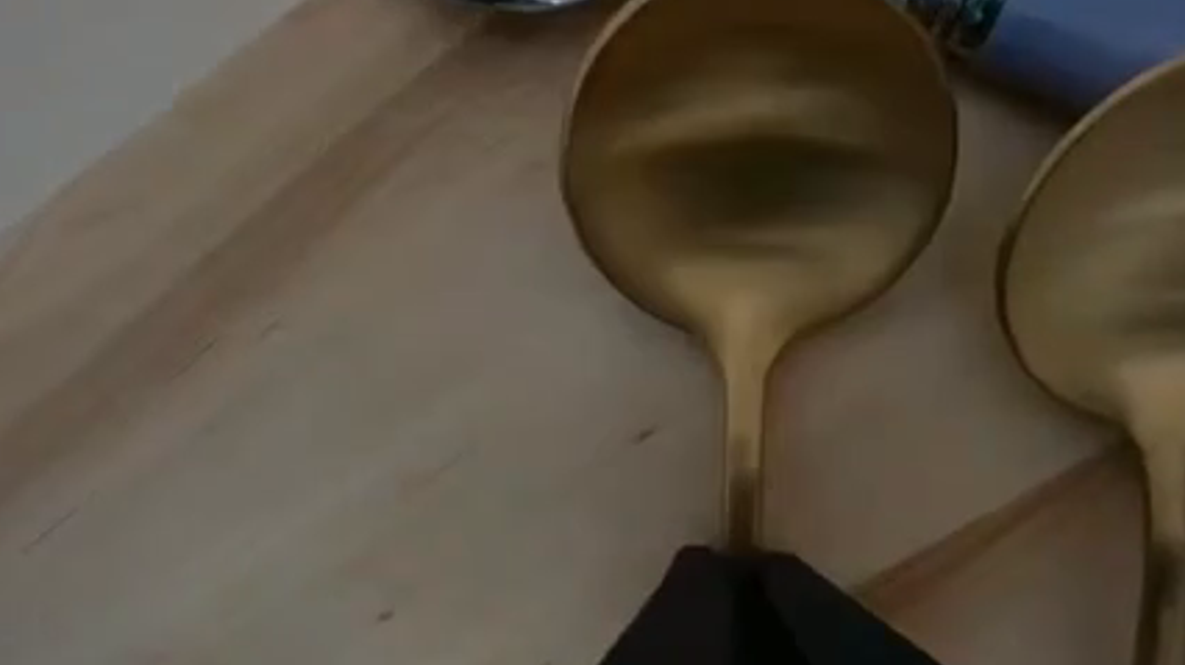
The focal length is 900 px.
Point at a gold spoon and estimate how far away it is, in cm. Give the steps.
Pixel: (763, 123)
Endpoints: (565, 136), (861, 302)
Apparent size = √((861 - 565)² + (302 - 136)²) = 339 px
Physical size ≈ 3.4 cm
Distance = focal length × physical size / apparent size = 900 × 3.4 / 339 = 9.0 cm
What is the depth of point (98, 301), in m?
0.105
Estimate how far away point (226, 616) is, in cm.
11.1
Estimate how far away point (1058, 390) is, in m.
0.092
